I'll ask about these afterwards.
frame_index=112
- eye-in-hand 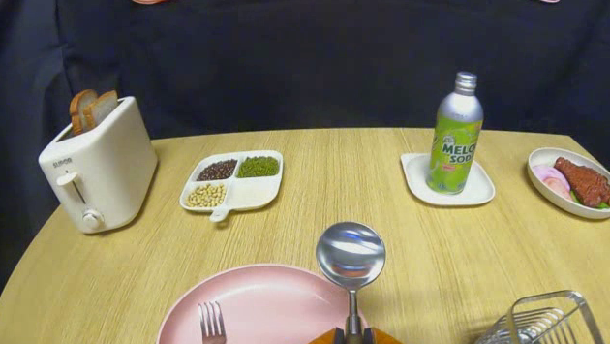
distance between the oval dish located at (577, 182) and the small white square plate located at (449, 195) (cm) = 23.7
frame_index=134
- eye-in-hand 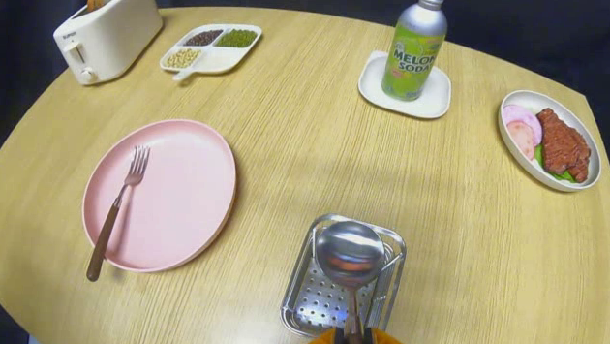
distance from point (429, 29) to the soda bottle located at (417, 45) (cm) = 2.7
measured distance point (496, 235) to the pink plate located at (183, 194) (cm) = 36.6
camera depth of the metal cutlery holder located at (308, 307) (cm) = 26.2
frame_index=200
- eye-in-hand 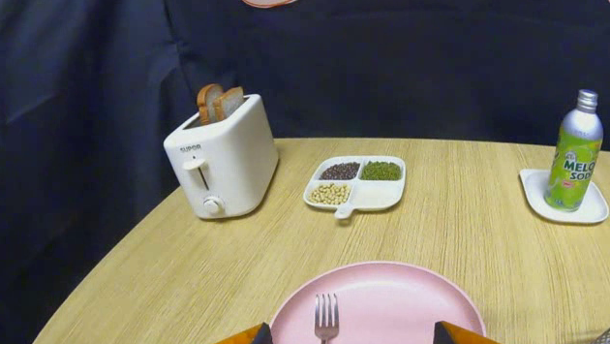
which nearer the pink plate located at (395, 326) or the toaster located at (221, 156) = pink plate
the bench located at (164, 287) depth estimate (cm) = 38.3
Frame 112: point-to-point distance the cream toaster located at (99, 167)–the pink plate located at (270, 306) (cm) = 30.5
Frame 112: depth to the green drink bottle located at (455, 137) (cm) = 36.0
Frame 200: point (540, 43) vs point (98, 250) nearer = point (540, 43)
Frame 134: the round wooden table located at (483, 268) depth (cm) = 28.7
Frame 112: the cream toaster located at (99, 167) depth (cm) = 36.6
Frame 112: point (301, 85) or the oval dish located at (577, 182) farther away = point (301, 85)
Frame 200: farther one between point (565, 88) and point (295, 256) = point (565, 88)
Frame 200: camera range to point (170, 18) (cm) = 80.6
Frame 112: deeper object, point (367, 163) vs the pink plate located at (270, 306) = point (367, 163)
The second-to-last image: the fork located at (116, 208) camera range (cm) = 31.9
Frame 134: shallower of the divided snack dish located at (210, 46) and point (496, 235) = point (496, 235)
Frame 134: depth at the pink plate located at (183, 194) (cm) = 35.0
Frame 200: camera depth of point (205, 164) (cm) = 44.4
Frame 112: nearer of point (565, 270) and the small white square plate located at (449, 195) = point (565, 270)
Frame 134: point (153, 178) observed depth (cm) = 36.3
